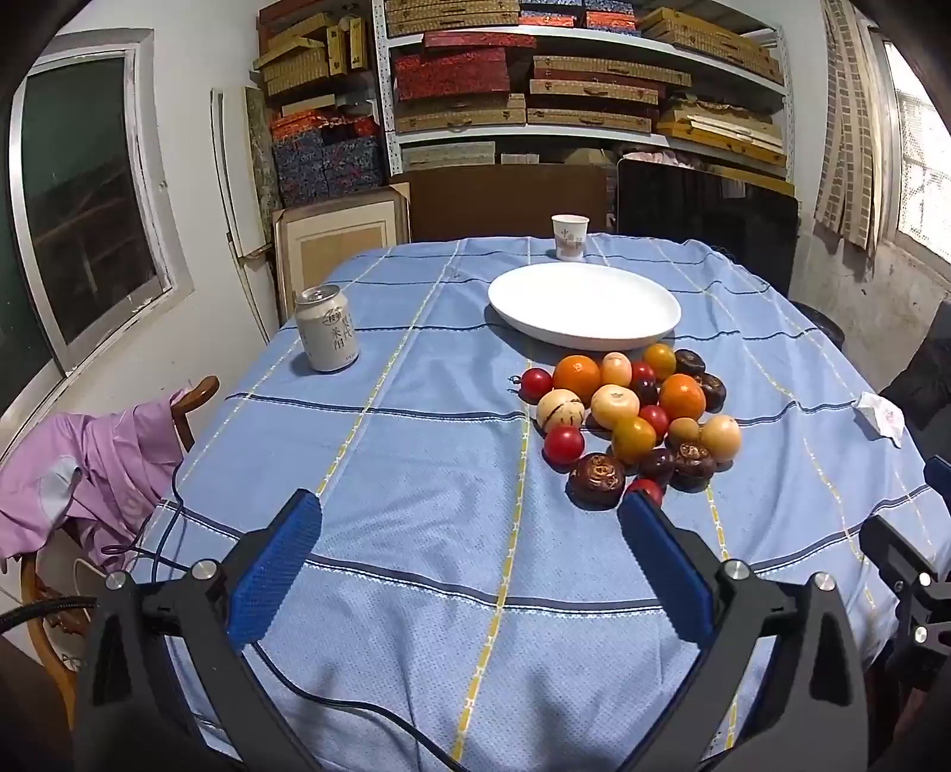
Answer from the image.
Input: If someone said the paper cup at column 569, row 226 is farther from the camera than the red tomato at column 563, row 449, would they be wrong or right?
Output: Right
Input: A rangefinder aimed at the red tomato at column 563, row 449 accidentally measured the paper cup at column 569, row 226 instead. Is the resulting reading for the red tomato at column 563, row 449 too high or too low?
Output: Too high
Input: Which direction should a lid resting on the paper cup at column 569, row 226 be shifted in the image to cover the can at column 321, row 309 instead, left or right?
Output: Left
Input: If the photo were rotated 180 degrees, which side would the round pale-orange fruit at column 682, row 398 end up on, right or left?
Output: Left
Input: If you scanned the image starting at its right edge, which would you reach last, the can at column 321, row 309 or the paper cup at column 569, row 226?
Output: The can
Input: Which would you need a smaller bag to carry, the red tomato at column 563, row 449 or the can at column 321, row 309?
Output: The red tomato
